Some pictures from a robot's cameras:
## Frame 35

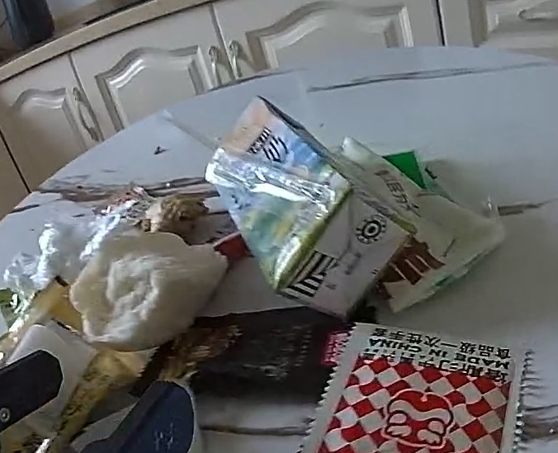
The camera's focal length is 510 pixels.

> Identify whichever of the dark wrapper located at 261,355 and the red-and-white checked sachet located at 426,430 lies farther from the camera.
The dark wrapper
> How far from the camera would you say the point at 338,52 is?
841 mm
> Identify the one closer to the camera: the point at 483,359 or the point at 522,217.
The point at 483,359
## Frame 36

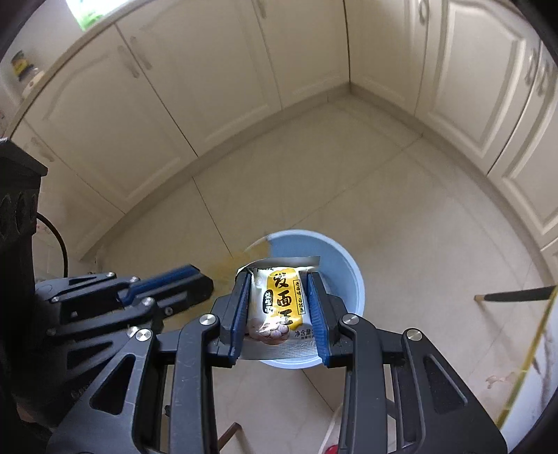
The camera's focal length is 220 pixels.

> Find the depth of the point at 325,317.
77 mm
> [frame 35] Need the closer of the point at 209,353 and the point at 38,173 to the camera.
The point at 209,353
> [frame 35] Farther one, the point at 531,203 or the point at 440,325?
The point at 531,203
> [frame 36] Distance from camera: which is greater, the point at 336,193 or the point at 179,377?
The point at 336,193
